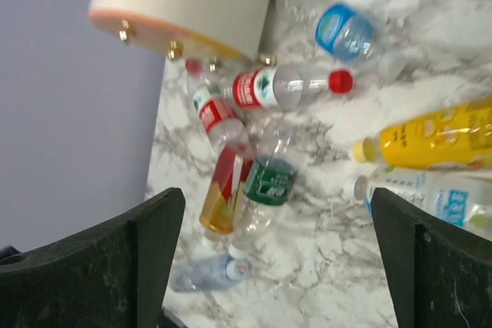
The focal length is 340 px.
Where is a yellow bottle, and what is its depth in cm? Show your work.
Location: (474, 129)
Edge pixels: (456, 105), (468, 168)
Size in the image = √((468 - 456)² + (168 - 105)²) = 64 px
Real size ≈ 6.1 cm
Depth = focal length × real size / size in the image = 340 × 6.1 / 64 = 32.4 cm
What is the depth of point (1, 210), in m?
0.66
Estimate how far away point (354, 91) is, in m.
0.47
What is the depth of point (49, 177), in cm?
70.9
